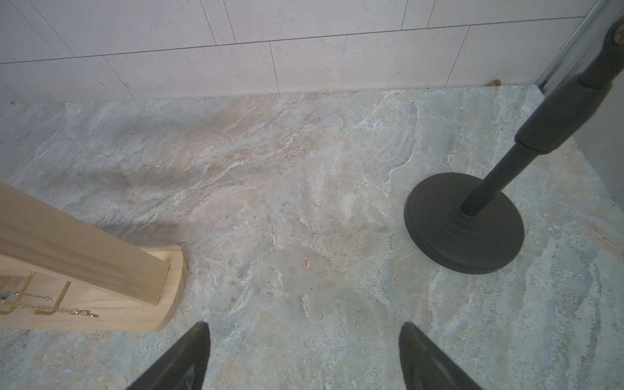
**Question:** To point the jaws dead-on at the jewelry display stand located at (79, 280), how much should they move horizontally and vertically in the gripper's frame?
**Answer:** Move the gripper 16.8 cm to the left and 3.1 cm down.

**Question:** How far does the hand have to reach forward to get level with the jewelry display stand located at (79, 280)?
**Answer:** 5.9 cm forward.

